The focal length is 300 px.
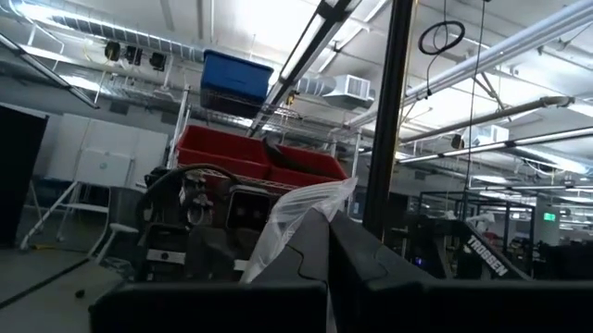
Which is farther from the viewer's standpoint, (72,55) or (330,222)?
(72,55)

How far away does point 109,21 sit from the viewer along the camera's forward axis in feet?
10.703

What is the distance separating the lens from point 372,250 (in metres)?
0.071

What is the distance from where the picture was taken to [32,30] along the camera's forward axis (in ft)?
11.847

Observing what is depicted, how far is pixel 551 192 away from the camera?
194.83 inches

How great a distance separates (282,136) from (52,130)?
3161 millimetres

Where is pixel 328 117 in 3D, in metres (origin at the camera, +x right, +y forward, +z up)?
(0.469, 4.710, 0.817)

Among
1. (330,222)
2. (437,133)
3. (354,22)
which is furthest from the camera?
(437,133)

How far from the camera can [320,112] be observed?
4686 millimetres

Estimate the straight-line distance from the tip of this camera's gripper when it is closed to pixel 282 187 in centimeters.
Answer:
180.6

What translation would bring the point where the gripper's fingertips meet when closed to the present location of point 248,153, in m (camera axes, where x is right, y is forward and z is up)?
(-0.338, 1.873, 0.125)

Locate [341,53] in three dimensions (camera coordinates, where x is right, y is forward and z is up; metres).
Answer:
(0.508, 3.545, 1.375)

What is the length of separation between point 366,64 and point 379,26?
2.041ft

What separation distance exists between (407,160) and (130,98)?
442.6 centimetres

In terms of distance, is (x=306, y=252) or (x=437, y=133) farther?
(x=437, y=133)

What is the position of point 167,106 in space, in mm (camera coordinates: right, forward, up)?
(-2054, 4673, 975)

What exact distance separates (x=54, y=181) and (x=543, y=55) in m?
6.034

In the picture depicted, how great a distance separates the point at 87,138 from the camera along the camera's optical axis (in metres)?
4.131

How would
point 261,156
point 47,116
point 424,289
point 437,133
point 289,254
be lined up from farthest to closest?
point 437,133, point 47,116, point 261,156, point 289,254, point 424,289

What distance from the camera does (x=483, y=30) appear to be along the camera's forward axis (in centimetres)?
295.7

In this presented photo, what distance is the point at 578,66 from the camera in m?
3.119

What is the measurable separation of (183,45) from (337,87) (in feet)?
6.208

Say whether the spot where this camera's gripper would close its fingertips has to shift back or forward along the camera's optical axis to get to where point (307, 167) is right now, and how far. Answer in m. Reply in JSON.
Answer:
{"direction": "forward", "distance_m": 1.892}

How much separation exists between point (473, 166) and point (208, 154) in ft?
15.686

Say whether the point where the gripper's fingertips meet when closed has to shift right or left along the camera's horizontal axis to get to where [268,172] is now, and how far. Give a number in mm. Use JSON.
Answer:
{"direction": "left", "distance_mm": 200}

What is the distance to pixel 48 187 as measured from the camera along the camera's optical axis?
3944 mm
